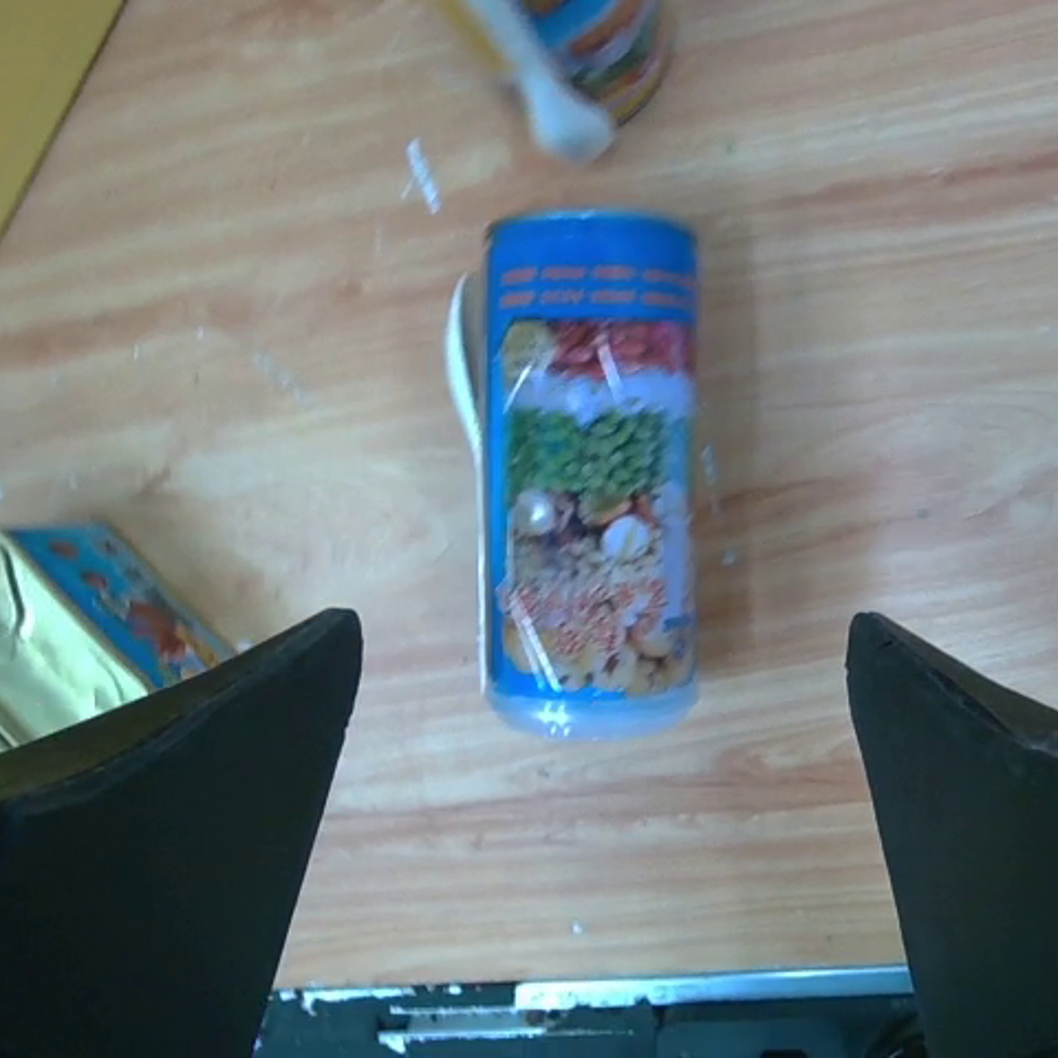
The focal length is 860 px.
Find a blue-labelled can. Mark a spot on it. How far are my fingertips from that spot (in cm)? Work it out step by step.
Where the fingertips would meet: pixel (600, 636), depth ≈ 14.9 cm
Blue-labelled can: pixel (587, 386), depth ≈ 23.2 cm
Forward = object depth - fingertip depth = 23.2 - 14.9 = 8.3 cm
Right of the fingertips ≈ -0.7 cm
Down from the fingertips ≈ -5.6 cm
Total distance = √(forward² + right² + down²) = √(8.3² + (-0.7)² + (-5.6)²) = 10.0 cm
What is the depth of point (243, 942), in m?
0.107
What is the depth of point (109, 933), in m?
0.081
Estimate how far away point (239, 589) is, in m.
0.327
